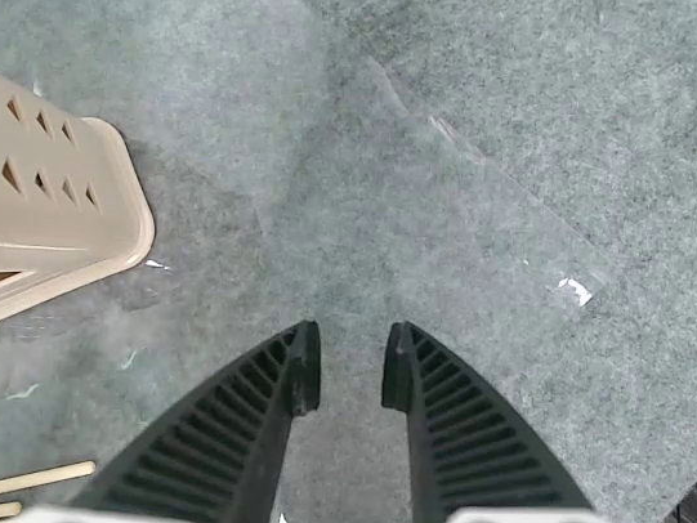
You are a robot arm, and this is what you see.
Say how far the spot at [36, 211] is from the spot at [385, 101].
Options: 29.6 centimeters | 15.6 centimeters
15.6 centimeters
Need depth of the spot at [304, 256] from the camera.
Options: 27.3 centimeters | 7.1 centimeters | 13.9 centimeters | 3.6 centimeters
27.3 centimeters
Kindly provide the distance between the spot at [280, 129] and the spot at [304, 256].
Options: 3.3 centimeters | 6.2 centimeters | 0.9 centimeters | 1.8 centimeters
6.2 centimeters
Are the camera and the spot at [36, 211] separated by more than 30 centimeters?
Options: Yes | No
No
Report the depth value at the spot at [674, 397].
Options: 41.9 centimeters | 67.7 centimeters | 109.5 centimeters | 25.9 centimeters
25.9 centimeters
